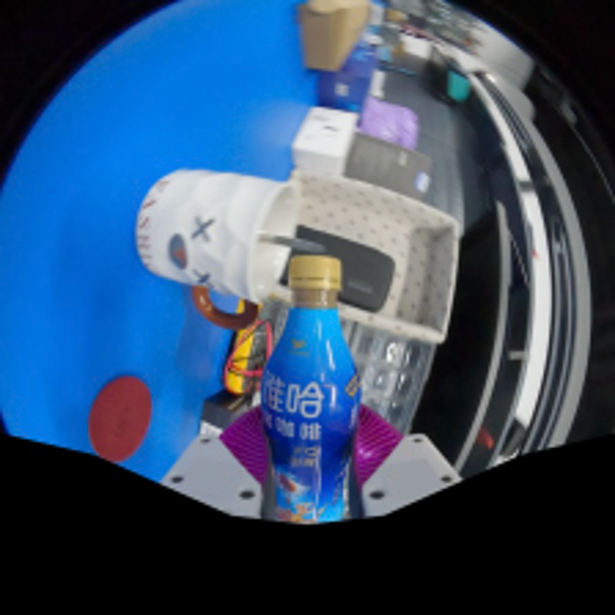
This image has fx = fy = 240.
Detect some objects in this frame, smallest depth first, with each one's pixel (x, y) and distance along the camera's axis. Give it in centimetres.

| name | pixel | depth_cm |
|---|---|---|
| white mug | [199, 229] | 11.2 |
| yellow multimeter | [242, 361] | 36.2 |
| white box | [322, 144] | 36.6 |
| black rectangular case | [366, 270] | 38.5 |
| gray box | [374, 160] | 45.1 |
| clear plastic tray | [393, 369] | 45.3 |
| purple package | [396, 124] | 45.7 |

